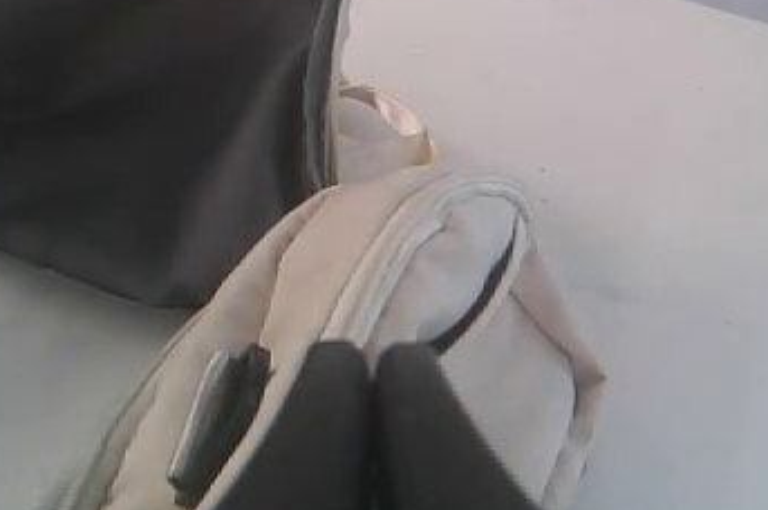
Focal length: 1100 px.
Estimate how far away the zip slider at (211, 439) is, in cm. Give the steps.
Real span ≈ 4.9 cm
Opposite edges: (185, 505), (249, 345)
Span in the image = sqrt((249 - 185)^2 + (505 - 345)^2) = 172 px
Distance from the camera = focal length * real span / span in the image = 1100 * 4.9 / 172 = 31.3 cm
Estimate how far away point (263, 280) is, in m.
0.348
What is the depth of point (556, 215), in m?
0.581
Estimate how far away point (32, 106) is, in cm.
50.6
